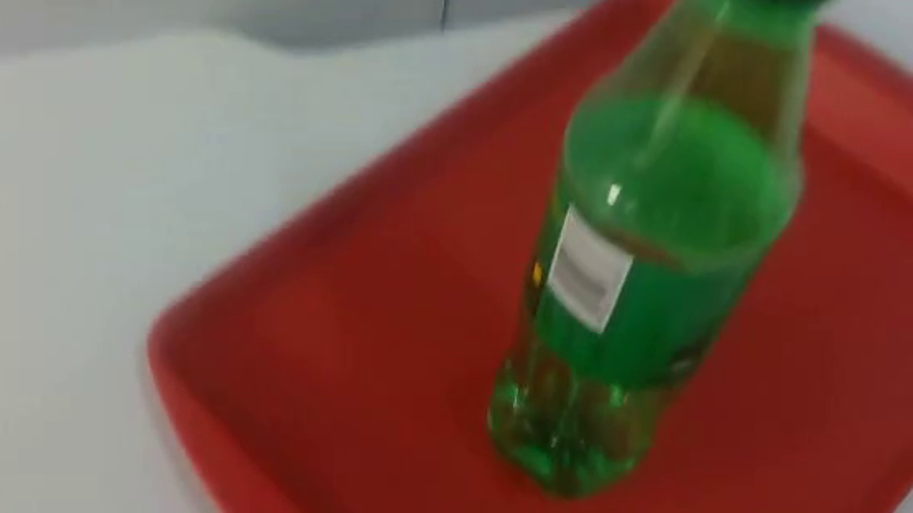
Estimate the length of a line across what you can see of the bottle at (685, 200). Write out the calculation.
Actual span ≈ 5.9 cm
Edge pixels: (561, 165), (783, 228)
Span in the image = √((783 - 561)² + (228 - 165)²) = 231 px
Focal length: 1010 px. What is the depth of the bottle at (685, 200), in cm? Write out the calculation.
Distance from the camera = focal length × actual span / span in the image = 1010 × 5.9 / 231 = 25.8 cm
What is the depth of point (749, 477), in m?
0.41
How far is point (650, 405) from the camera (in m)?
0.34
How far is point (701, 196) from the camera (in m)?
0.26
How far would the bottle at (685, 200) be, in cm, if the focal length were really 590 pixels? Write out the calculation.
Distance from the camera = focal length × actual span / span in the image = 590 × 5.9 / 231 = 15.1 cm
